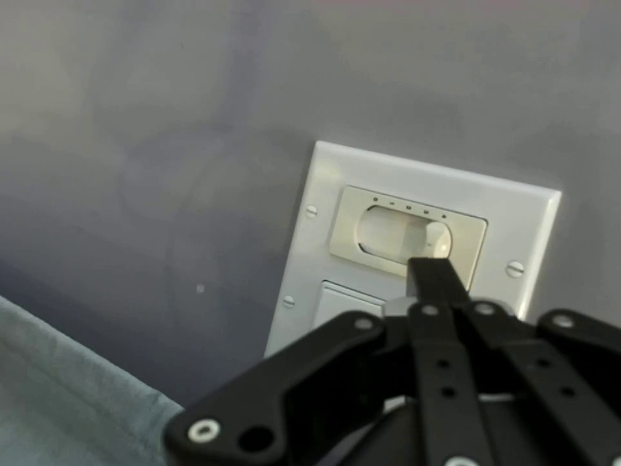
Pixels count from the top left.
The slider knob located at (438, 238) and the pale double plate located at (415, 174) are 0.031 m apart.
Measured point to point, the spot at (109, 170) and the spot at (79, 140) are 0.032 m apart.
The spot at (79, 140) appears at a camera distance of 0.301 m.
